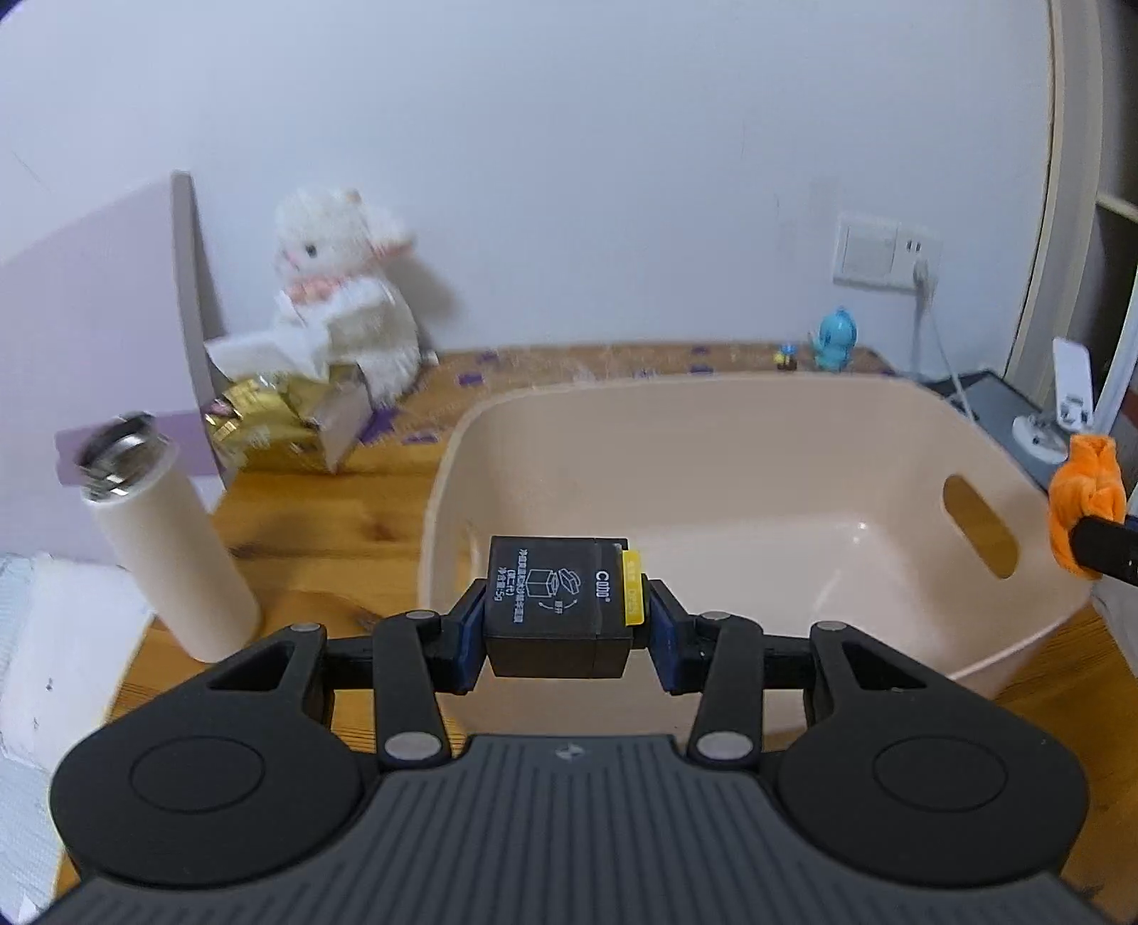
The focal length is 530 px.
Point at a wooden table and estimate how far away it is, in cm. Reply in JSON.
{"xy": [299, 513], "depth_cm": 38.4}
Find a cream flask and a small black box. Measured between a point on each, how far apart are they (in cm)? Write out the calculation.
Cream flask: at (161, 540), depth: about 21.1 cm
Small black box: at (559, 605), depth: about 12.8 cm
Gap across the image: about 20.9 cm
Depth gap = 21.1 - 12.8 = 8.3 cm
Straight-line distance = sqrt(gap across the image^2 + depth gap^2) = sqrt(20.9^2 + 8.3^2) = 22.5 cm
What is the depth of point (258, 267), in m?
0.53
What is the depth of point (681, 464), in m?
0.32
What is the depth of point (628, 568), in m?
0.14
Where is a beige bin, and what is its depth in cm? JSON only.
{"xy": [782, 442], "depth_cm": 31.4}
